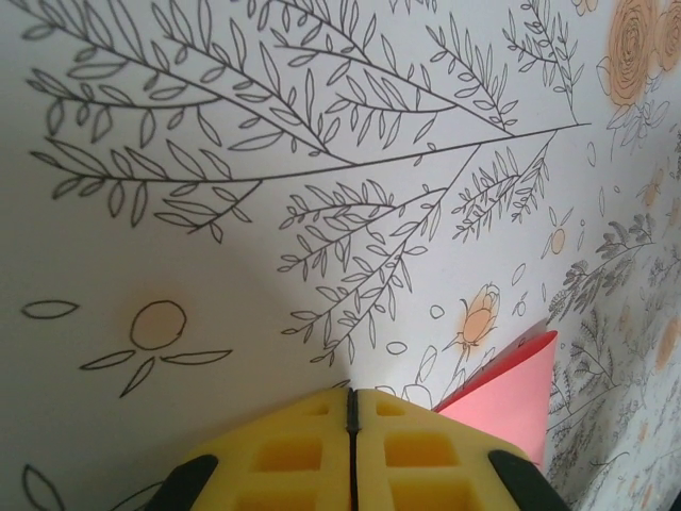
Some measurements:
<question>The paper near x=509, y=396 is how far from the camera? No need to be exact. Tell me briefly.</question>
<answer>Close to 14 cm.</answer>
<question>Give the 3D distance separating pixel x=286, y=317 and the paper near x=509, y=396. No need to be exact. Tell me briefly.</question>
<answer>Straight line: 10 cm.</answer>
<question>What's the distance to pixel x=490, y=165 from the camera position? No need to be exact. Tell me briefly.</question>
<answer>Estimated at 11 cm.</answer>
<question>Is pixel x=299, y=44 or pixel x=431, y=142 the nearer one? Tell me briefly.</question>
<answer>Pretty sure it's pixel x=299, y=44.</answer>
<question>depth from camera for pixel x=369, y=322
No need to be exact. Tell me briefly.</question>
<answer>9 cm, roughly.</answer>
